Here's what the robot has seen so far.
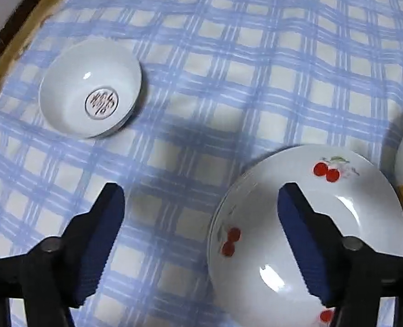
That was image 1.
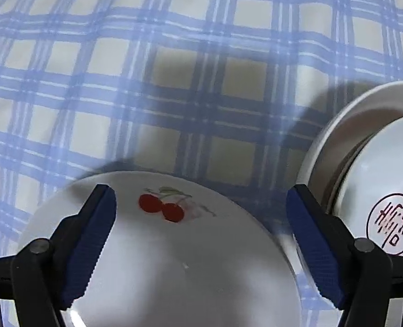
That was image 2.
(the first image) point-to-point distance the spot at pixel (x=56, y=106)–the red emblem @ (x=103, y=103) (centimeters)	5.4
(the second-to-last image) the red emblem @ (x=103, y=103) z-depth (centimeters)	30.2
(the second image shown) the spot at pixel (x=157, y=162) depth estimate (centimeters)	18.7
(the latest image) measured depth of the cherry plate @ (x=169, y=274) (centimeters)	17.6
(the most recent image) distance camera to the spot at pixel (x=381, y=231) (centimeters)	14.5
